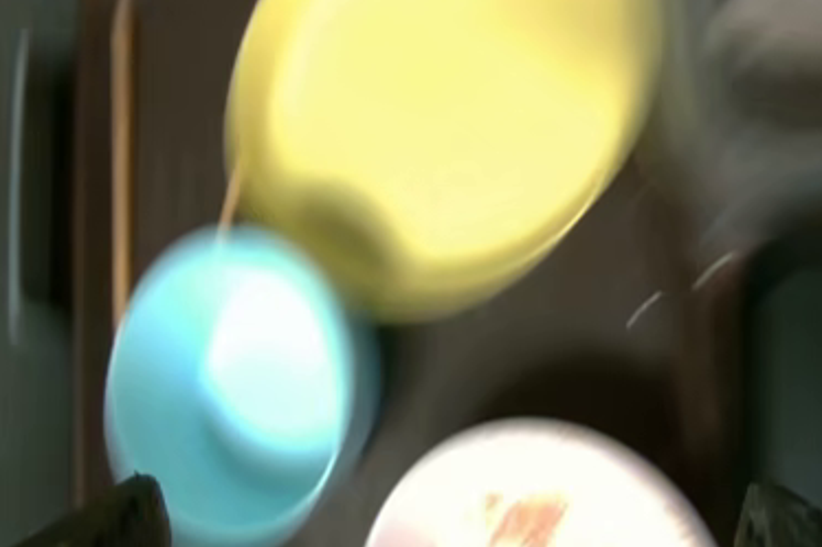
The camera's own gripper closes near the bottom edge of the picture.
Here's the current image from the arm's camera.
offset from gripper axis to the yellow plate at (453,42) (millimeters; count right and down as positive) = [+2, -37]
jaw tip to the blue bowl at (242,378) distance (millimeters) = 250
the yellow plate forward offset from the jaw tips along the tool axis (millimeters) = 245
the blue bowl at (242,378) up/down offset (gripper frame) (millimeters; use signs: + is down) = +106
